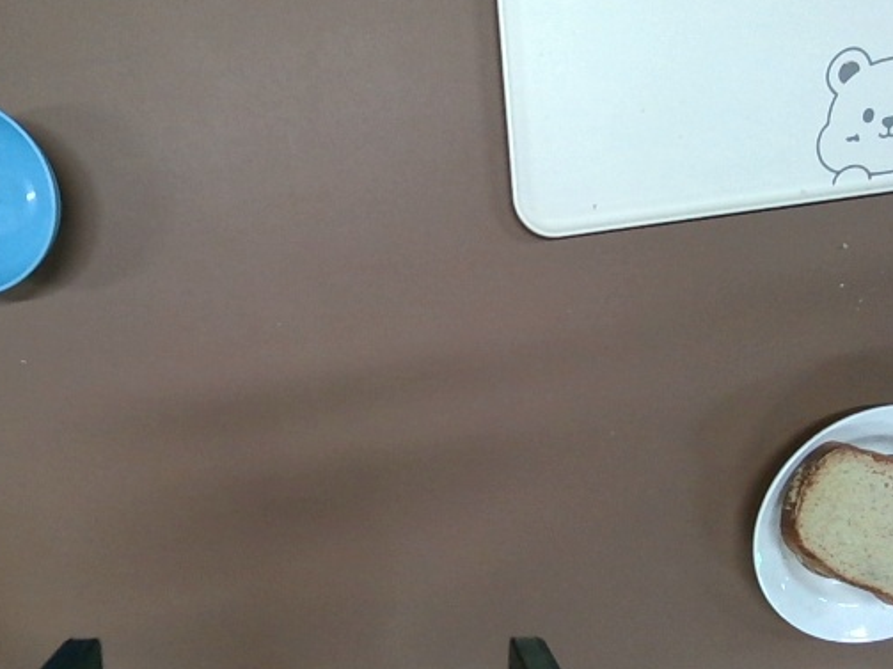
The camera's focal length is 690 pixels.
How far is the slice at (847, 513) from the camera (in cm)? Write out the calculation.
Actual size: about 11.2 cm
Edges: (847, 444), (847, 582)
Apparent size = 582 - 444 = 138 px
Depth = focal length * actual size / apparent size = 690 * 11.2 / 138 = 56.0 cm
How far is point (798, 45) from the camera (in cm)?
51.8
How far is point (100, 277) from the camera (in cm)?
53.4
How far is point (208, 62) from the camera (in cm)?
50.2
